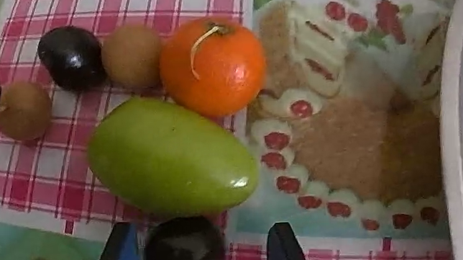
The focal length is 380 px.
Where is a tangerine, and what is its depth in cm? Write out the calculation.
Pixel: (212, 66)
Edge pixels: (160, 59), (264, 75)
Size in pixels = sqrt((264 - 160)**2 + (75 - 59)**2) = 105 px
Physical size ~ 3.6 cm
Depth = focal length * physical size / size in pixels = 380 * 3.6 / 105 = 13.0 cm
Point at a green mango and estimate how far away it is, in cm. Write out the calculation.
Pixel: (160, 155)
Edge pixels: (98, 125), (244, 200)
Size in pixels = sqrt((244 - 98)**2 + (200 - 125)**2) = 164 px
Physical size ~ 5.3 cm
Depth = focal length * physical size / size in pixels = 380 * 5.3 / 164 = 12.3 cm
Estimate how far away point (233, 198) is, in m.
0.12
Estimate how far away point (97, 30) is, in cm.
16.8
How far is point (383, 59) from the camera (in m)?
0.15
